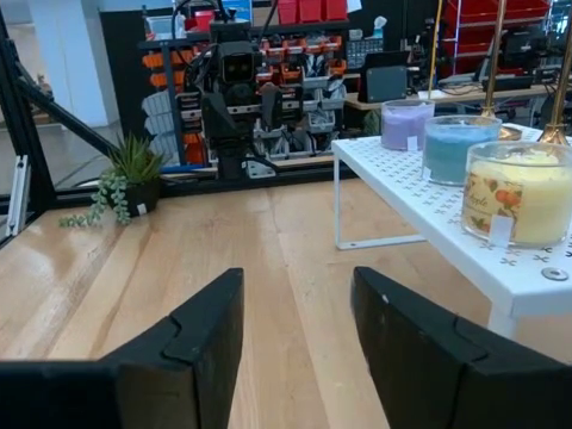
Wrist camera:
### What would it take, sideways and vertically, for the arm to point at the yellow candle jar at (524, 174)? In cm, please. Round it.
11 right, then 1 up

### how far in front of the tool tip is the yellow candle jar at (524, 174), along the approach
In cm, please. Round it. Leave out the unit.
8

